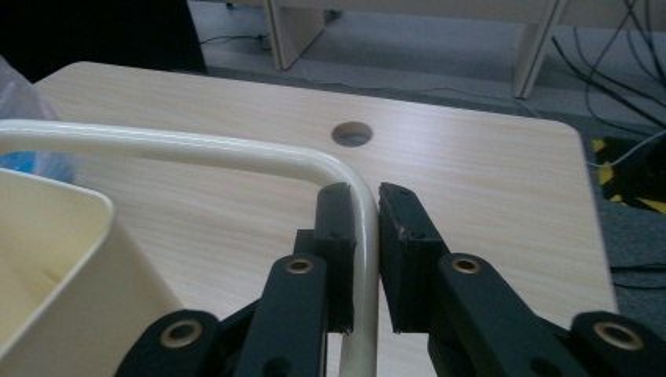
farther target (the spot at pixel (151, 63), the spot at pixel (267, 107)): The spot at pixel (151, 63).
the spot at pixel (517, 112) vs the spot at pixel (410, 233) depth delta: 1417 mm.
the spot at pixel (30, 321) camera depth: 120 mm.
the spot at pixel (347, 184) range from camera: 96 mm.
